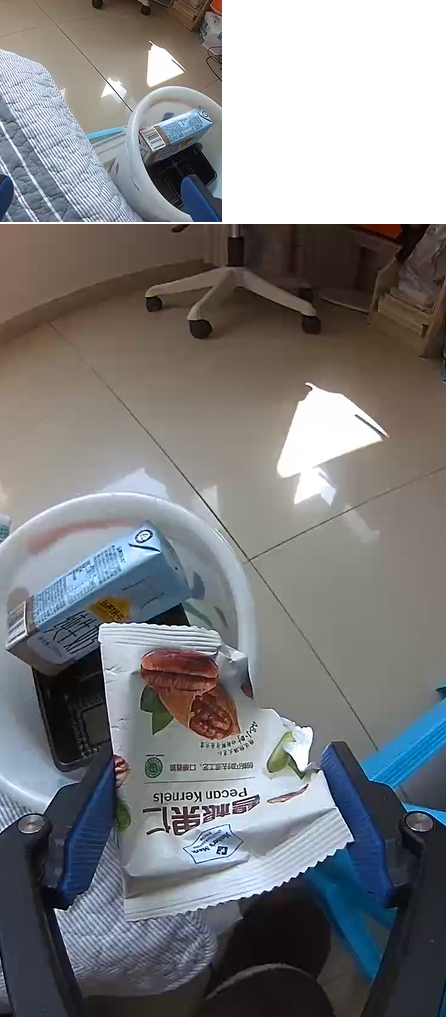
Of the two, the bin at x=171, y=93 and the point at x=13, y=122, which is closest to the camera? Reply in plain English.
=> I'd say the point at x=13, y=122.
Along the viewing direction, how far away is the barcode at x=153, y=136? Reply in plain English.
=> That's 24.3 centimetres.
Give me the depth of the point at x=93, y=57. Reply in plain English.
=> 74.4 centimetres, roughly.
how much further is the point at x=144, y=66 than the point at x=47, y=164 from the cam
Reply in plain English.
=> Looks like 60.7 centimetres.
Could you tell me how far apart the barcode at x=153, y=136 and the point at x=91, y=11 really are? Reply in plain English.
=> Around 92.3 centimetres, point to point.
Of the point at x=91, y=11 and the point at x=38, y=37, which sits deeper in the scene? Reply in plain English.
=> The point at x=91, y=11.
